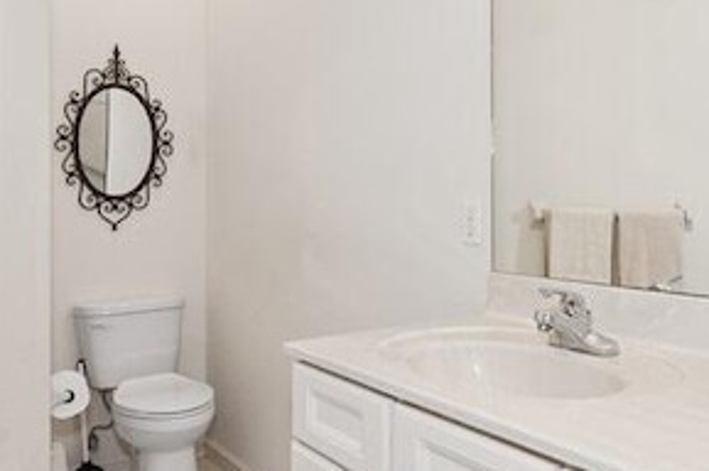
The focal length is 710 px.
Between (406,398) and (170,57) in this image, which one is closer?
(406,398)

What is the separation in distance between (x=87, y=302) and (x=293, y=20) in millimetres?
1408

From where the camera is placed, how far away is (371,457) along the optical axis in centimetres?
117

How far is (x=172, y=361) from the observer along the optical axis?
119 inches

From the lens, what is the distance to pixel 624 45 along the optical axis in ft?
4.60

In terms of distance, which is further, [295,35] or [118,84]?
[118,84]

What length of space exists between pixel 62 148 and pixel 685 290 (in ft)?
7.97

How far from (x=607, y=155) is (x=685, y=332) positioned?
40 centimetres

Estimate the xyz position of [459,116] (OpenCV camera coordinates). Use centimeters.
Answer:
(27, -31, 176)

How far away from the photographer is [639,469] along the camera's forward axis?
2.44ft

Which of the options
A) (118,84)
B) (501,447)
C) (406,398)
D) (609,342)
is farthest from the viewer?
(118,84)

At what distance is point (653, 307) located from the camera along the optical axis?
1337 mm

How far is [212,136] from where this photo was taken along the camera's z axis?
10.4 feet

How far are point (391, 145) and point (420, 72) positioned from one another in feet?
0.77

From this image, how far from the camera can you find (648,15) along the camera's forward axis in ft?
4.44

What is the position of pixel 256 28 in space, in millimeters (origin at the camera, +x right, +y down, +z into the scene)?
(-376, -817, 2764)

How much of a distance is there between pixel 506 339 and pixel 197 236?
2073 mm

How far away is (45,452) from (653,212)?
5.88 feet

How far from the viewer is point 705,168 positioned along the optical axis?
1.29 meters

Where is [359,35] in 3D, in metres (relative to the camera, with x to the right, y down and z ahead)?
(0.02, -0.61, 2.13)

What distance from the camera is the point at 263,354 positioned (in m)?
2.78

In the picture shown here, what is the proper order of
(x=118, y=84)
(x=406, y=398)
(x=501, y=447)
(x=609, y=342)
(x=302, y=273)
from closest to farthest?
(x=501, y=447), (x=406, y=398), (x=609, y=342), (x=302, y=273), (x=118, y=84)
